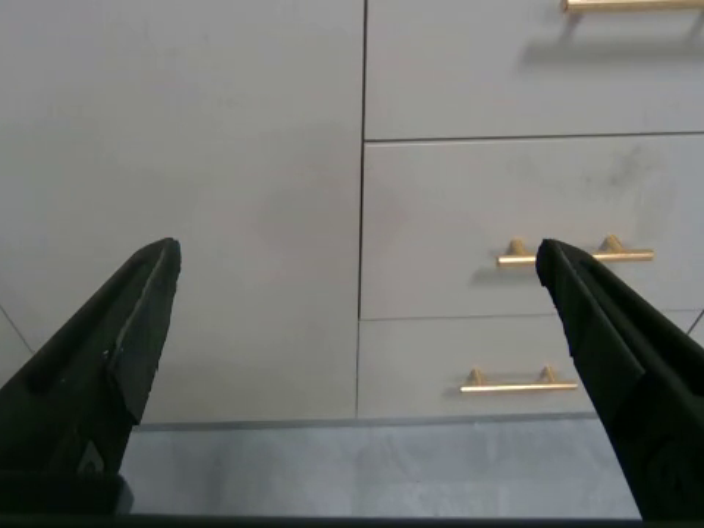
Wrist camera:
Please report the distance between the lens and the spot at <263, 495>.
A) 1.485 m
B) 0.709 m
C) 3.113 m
B)

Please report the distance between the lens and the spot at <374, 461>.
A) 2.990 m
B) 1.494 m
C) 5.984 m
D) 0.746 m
D)

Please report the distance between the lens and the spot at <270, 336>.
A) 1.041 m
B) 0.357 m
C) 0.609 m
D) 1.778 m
C)

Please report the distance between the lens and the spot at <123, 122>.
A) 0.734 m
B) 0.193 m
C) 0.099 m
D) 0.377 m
D)

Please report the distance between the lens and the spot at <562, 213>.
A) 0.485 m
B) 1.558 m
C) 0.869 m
A)

